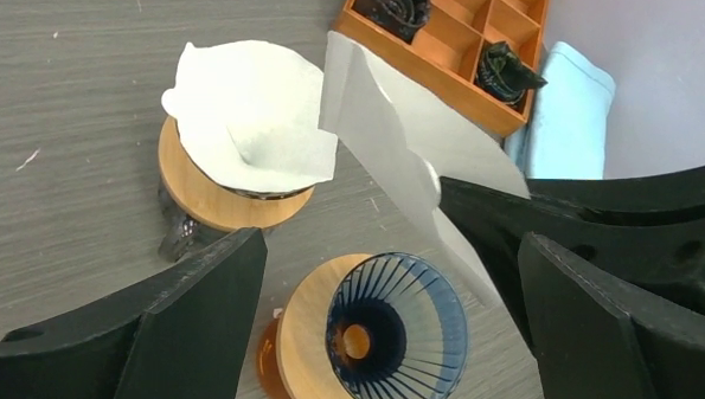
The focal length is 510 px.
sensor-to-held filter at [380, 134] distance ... 17.0 centimetres
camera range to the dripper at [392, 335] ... 36.4 centimetres
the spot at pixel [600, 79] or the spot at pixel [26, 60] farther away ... The spot at pixel [600, 79]
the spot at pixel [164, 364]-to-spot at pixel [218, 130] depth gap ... 22.1 centimetres
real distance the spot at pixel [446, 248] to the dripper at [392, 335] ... 17.7 centimetres
